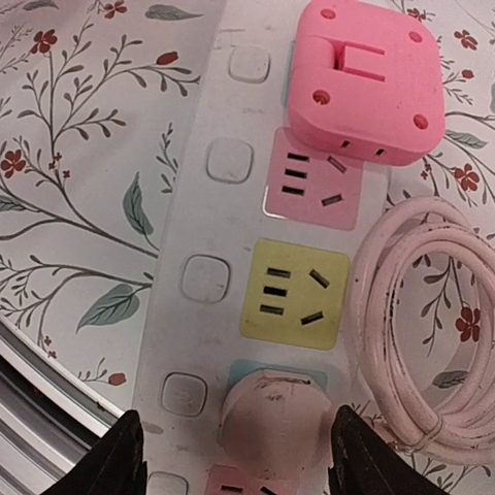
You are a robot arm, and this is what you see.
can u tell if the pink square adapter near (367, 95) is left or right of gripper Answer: Right.
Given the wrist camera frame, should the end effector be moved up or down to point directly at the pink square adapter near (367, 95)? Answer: Up.
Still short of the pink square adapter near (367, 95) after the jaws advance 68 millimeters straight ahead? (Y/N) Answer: N.
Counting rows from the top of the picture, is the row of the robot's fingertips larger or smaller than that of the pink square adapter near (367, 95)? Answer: Larger.
